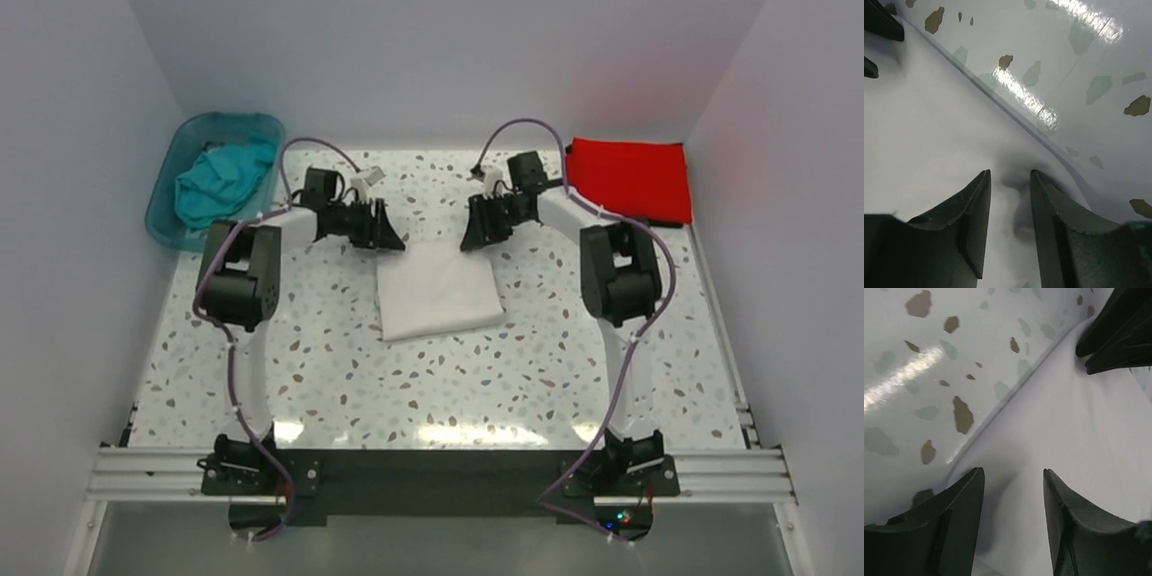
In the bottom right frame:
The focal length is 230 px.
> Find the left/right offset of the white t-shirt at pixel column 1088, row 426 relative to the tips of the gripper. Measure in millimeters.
Right 75 mm
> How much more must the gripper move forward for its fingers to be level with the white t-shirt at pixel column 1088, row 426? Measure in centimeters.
About 9.0 cm
